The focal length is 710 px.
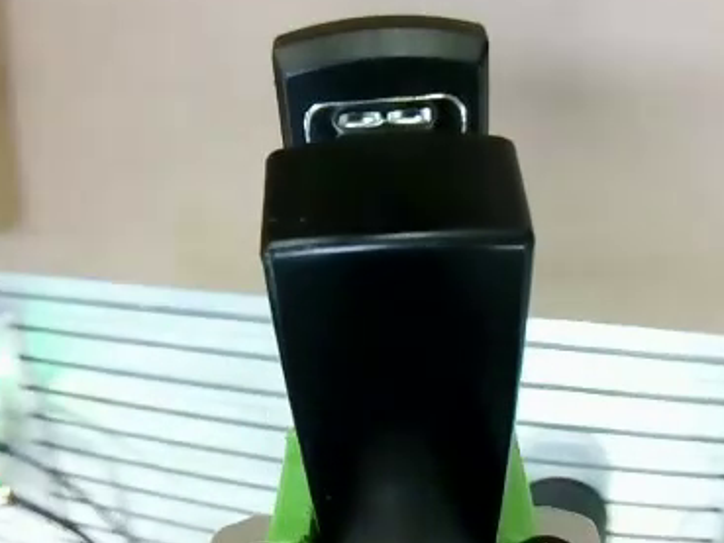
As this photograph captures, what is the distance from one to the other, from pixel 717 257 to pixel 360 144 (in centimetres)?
23.2

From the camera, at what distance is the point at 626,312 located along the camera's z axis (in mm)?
289

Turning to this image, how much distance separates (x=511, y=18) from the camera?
26.2 cm

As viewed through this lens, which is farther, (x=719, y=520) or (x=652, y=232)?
(x=719, y=520)

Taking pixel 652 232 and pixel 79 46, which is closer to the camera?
pixel 652 232

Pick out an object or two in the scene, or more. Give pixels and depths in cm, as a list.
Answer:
- slim black stapler [393, 345]: 9.0 cm

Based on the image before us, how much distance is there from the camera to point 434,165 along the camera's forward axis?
0.291ft

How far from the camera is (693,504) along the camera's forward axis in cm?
46.0

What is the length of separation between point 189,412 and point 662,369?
356mm

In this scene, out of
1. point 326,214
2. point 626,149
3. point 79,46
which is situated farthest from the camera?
point 79,46

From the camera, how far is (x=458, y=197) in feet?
0.278

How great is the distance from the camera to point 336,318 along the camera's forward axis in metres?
0.088

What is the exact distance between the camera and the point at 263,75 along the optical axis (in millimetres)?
294

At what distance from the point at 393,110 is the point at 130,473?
0.569 metres

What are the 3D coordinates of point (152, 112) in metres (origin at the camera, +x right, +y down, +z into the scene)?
(-0.096, -0.073, 0.313)

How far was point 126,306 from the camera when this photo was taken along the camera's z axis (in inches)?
20.89

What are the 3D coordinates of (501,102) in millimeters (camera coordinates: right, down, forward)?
(55, -67, 274)

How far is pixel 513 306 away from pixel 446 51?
0.132 ft
